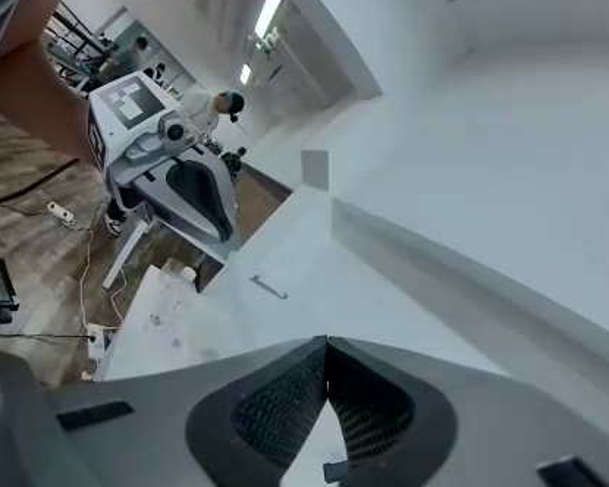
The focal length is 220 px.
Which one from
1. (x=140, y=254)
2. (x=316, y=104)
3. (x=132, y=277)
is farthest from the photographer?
(x=316, y=104)

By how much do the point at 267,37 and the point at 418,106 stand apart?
7.812ft

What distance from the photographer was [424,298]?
0.60 metres

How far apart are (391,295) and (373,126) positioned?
30.92 inches

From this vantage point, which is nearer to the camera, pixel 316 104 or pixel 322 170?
pixel 322 170

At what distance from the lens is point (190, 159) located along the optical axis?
0.22m

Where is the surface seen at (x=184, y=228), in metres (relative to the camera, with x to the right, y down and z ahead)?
(-0.115, -0.014, 0.201)

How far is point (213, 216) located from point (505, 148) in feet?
2.63

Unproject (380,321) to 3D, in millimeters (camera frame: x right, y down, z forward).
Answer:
(241, 255, 663)

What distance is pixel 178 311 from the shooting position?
60.8 cm

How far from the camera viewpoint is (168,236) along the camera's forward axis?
2.44 metres

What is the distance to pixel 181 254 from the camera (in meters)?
2.40

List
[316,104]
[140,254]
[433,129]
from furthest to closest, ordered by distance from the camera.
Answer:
[316,104]
[140,254]
[433,129]

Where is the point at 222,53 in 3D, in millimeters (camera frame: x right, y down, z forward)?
(-1930, -4160, 3855)

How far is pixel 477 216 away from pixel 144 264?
2308mm

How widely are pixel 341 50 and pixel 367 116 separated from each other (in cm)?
41.8

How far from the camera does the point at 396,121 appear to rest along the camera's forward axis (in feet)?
3.19

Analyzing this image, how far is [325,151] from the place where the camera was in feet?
3.14

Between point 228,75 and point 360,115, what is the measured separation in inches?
189.61

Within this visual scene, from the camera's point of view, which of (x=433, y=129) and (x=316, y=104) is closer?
(x=433, y=129)

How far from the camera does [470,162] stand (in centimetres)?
56.5

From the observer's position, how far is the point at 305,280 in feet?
3.41

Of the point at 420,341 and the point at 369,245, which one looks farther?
the point at 369,245
